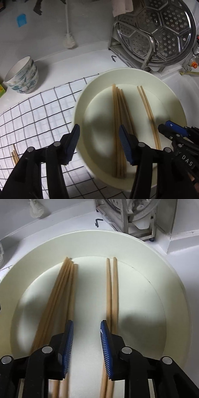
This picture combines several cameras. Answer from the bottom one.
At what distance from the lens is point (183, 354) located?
109mm

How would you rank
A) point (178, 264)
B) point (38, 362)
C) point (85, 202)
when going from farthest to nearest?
point (85, 202) > point (178, 264) > point (38, 362)

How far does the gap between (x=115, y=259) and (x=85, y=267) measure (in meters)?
0.057

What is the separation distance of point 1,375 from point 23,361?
2.0 cm

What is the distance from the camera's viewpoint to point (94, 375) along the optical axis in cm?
16.0

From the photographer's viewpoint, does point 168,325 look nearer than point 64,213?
Yes

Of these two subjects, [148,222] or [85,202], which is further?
[85,202]

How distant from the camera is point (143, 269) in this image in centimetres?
20.6

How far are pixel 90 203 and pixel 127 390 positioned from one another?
1.570 feet

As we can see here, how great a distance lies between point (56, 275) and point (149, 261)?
0.168 m

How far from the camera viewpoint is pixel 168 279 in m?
0.160

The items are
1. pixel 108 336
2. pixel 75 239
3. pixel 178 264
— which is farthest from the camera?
pixel 178 264

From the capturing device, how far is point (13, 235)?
0.363 meters

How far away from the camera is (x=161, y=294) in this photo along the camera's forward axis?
0.617 ft

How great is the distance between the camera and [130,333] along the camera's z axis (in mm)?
180

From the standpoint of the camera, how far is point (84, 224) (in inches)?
14.04

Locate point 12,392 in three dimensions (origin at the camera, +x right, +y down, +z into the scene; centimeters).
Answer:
(-4.3, 5.0, 4.5)

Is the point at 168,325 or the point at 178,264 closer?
the point at 168,325

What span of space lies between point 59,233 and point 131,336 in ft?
1.146

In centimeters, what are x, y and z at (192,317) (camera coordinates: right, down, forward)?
(16.7, 3.4, 19.2)

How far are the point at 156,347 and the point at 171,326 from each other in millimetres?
35

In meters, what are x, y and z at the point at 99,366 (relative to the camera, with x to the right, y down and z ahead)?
(0.002, 0.093, 0.165)

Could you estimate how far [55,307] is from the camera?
213 mm
